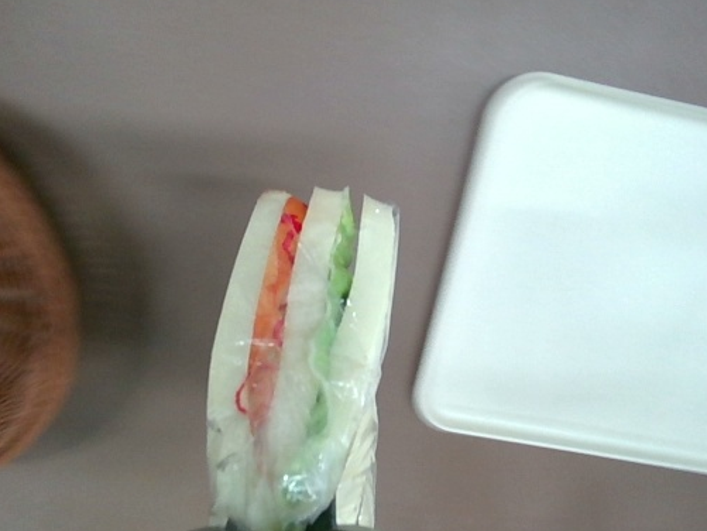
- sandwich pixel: [304, 349]
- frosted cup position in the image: frosted cup not visible
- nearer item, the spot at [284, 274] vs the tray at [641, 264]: the spot at [284, 274]
